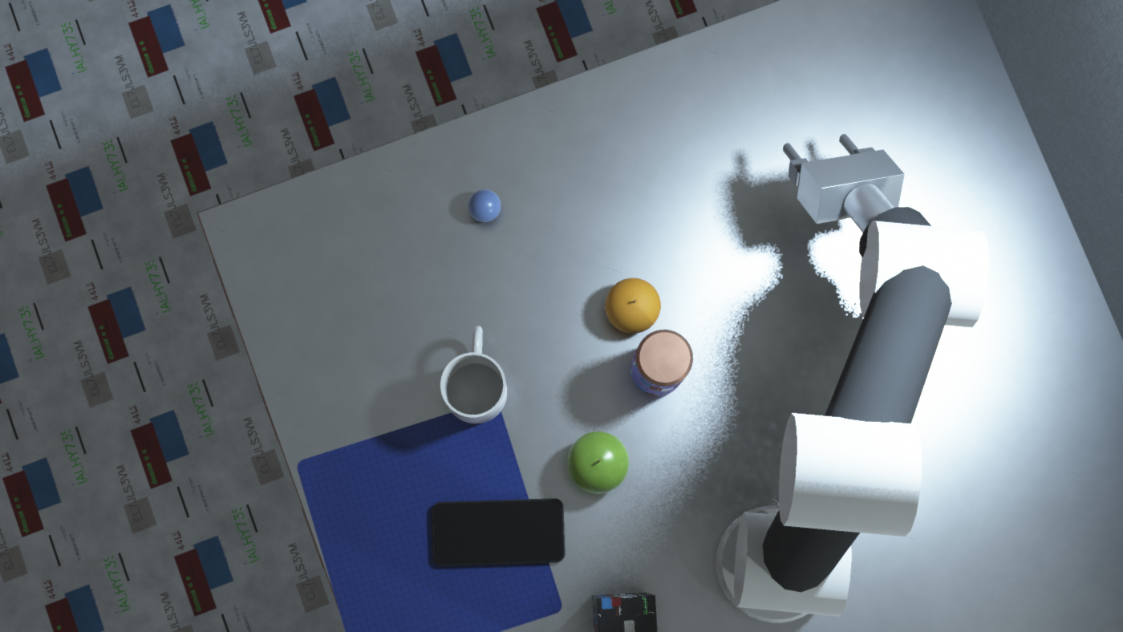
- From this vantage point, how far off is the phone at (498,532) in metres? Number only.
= 1.96
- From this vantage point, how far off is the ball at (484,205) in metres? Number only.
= 1.99
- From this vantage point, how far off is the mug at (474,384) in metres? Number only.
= 1.99
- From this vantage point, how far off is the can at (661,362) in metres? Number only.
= 1.88
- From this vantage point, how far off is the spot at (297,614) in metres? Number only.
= 2.72
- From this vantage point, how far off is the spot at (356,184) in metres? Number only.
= 2.03
